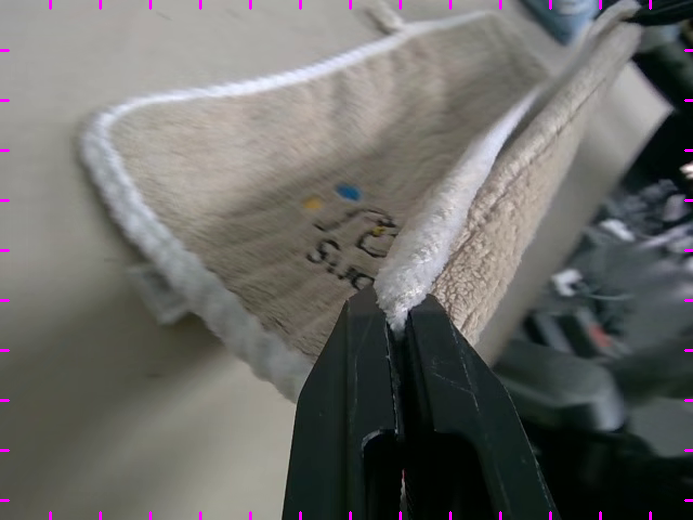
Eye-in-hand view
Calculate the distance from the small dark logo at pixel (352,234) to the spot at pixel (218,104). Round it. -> 9 centimetres.
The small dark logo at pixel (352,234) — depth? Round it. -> 18 centimetres.
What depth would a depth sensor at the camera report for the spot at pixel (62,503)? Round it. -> 11 centimetres.
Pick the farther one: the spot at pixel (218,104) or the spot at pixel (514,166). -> The spot at pixel (218,104).
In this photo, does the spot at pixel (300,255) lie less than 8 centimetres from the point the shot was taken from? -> No.
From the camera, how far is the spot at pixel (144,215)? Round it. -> 15 centimetres.
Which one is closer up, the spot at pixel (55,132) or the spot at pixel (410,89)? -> The spot at pixel (55,132).
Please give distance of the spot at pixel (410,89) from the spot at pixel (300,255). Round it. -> 16 centimetres.
